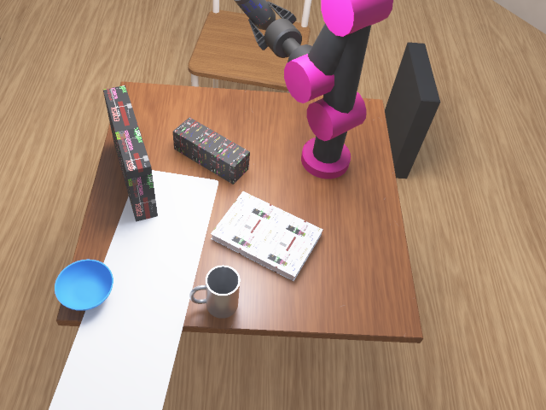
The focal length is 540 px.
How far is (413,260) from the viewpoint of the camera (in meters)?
2.170

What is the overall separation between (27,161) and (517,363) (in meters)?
2.087

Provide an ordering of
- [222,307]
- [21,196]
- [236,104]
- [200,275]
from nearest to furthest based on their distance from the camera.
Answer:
[222,307], [200,275], [236,104], [21,196]

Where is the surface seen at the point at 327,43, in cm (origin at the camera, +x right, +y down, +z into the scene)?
(11.9, -35.6, 119.9)

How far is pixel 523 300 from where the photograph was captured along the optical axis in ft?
6.905

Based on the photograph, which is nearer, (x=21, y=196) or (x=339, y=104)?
(x=339, y=104)

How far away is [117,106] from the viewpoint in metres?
1.325

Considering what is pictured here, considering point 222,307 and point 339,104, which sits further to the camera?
point 339,104

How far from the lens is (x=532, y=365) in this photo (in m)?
1.945

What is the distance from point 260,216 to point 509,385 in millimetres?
1158

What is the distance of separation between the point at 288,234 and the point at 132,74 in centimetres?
170.4

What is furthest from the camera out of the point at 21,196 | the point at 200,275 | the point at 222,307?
the point at 21,196

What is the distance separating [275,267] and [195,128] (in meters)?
0.453

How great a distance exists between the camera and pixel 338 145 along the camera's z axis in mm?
1435

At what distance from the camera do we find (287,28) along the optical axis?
1353mm

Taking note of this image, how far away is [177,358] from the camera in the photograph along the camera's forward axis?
1.842 metres

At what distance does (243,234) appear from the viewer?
133.3 cm

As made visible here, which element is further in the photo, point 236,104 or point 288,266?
point 236,104

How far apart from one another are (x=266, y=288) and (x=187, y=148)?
45.6 centimetres

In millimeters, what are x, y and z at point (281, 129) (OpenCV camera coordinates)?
(26, -222, 1599)

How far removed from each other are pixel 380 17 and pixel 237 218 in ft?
1.875

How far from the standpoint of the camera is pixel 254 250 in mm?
1307

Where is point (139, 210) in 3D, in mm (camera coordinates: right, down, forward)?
(-327, 14, 1324)
